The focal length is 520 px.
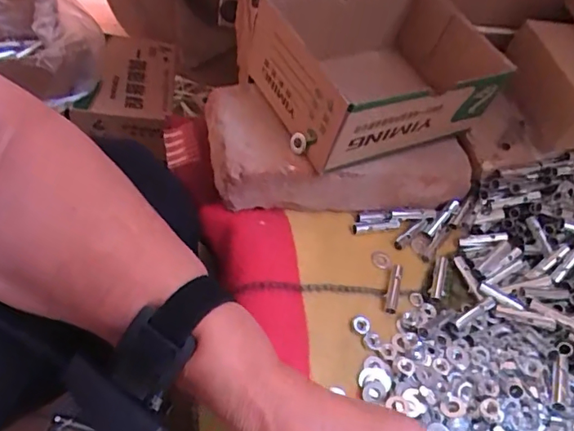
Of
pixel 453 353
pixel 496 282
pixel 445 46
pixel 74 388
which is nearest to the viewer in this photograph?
pixel 74 388

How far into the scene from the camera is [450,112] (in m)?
0.43

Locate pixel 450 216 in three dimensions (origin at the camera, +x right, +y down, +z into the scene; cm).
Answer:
(15.1, 0.1, 47.6)

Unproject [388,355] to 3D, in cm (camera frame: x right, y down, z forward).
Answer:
(7.6, 10.5, 38.8)

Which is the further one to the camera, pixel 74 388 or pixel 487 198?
pixel 487 198

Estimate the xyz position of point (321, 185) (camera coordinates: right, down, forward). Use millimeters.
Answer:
(28, -25, 428)

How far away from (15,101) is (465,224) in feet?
1.22

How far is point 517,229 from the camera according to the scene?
47.9cm

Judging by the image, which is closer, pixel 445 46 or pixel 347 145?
pixel 347 145

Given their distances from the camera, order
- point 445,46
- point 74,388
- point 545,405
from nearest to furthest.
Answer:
point 74,388, point 545,405, point 445,46

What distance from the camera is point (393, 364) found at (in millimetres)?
381

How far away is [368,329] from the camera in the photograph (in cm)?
39.4

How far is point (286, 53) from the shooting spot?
0.40 m

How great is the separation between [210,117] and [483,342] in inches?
11.56

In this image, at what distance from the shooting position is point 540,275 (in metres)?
0.44

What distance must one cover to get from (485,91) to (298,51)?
167 mm

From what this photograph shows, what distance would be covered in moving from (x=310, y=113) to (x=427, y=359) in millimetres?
205

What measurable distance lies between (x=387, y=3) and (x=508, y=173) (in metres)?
0.20

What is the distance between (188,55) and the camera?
3.436 feet

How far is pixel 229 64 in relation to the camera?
3.206 feet

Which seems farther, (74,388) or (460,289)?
(460,289)

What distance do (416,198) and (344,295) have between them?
12.2 centimetres

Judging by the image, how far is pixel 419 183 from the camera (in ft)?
1.49
